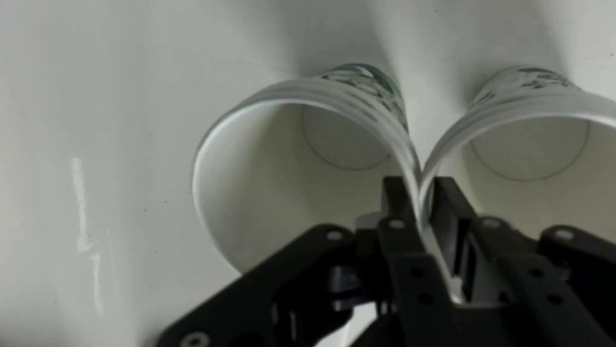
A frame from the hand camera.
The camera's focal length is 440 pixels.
### How far is the spot at pixel 120,226 from me, looking through this camera?
38.2 cm

### How far is the spot at pixel 537,47 from me, looking through this camera?
24.4 cm

### How far is the spot at pixel 132,218 from me, looking through this camera?
37.4 cm

### How far is the spot at pixel 493,37 from me, looking through this camera?
24.8 cm

### How far is the spot at pixel 443,219 from me, looking through this camera?
15.6 cm

